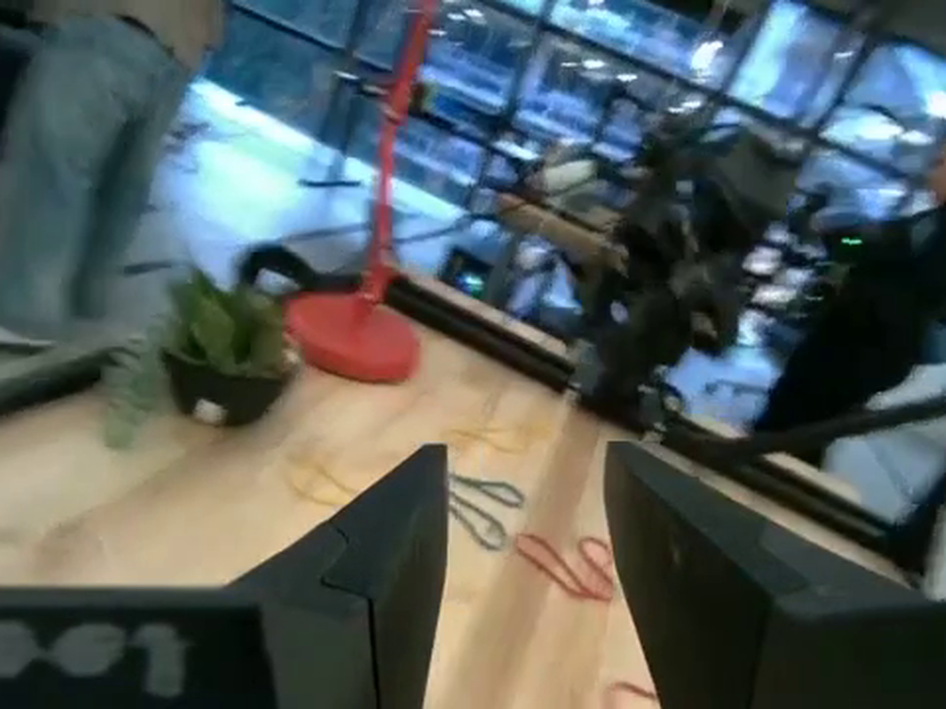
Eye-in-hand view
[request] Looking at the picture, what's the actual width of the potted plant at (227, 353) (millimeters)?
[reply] My estimate is 93 millimeters.
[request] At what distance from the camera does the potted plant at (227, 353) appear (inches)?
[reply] The potted plant at (227, 353) sits about 17.1 inches away.
